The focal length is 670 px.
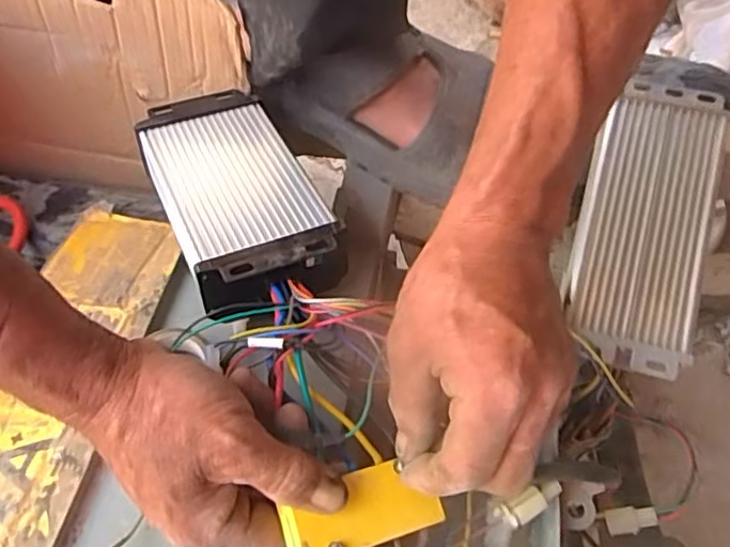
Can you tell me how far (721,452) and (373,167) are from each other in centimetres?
71.7

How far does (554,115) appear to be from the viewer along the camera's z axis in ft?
0.955

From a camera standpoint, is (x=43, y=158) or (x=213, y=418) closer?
(x=213, y=418)

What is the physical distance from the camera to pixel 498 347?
28.2 centimetres

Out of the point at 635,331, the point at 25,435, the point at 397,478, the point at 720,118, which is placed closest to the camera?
the point at 397,478

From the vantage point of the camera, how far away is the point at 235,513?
0.309m

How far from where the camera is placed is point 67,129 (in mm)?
544

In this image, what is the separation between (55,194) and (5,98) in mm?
87

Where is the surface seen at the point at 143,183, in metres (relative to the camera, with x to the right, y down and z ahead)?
(-0.185, -0.075, 0.565)

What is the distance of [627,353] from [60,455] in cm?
34.2

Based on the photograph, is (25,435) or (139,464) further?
(25,435)

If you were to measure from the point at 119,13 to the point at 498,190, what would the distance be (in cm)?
31.4

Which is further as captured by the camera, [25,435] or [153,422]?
[25,435]

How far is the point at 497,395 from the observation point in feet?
0.908

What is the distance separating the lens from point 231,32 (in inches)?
18.21

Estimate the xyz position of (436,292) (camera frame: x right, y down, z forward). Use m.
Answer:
(0.032, 0.008, 0.297)

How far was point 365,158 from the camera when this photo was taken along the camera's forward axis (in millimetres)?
495

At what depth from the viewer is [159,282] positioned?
17.77 inches

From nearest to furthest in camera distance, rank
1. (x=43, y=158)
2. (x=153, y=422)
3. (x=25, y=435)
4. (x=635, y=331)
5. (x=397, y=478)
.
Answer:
(x=153, y=422)
(x=397, y=478)
(x=25, y=435)
(x=635, y=331)
(x=43, y=158)

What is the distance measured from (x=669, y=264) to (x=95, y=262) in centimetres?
38.5

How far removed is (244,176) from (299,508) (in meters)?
0.224

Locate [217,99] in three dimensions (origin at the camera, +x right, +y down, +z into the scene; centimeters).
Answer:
(-10.3, -12.2, 47.6)

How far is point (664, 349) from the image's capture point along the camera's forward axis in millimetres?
421
